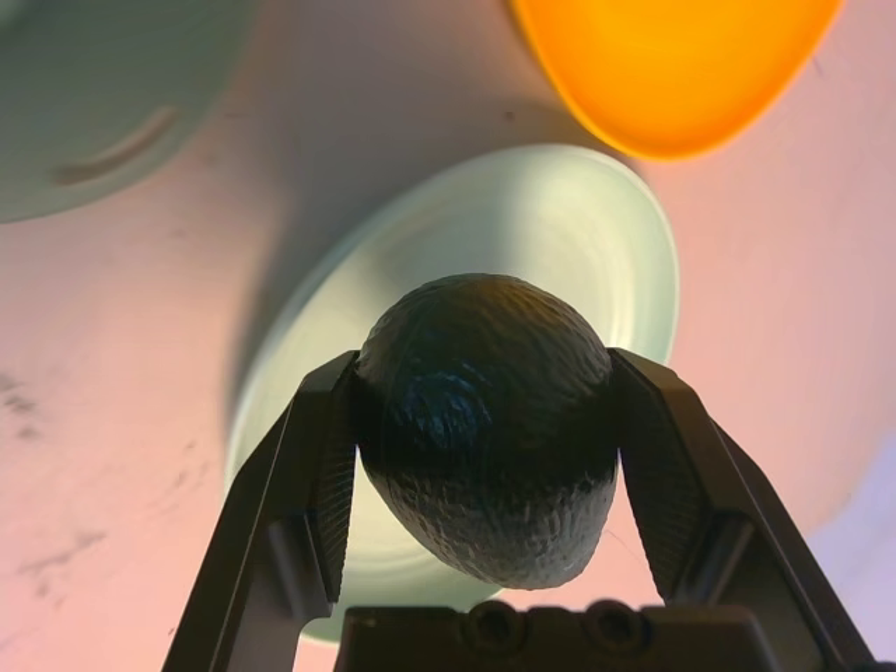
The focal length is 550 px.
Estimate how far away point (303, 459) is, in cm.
8.7
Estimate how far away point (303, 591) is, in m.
0.085
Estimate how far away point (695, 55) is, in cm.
18.7
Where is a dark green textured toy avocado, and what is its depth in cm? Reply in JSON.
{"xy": [483, 409], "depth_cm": 9.5}
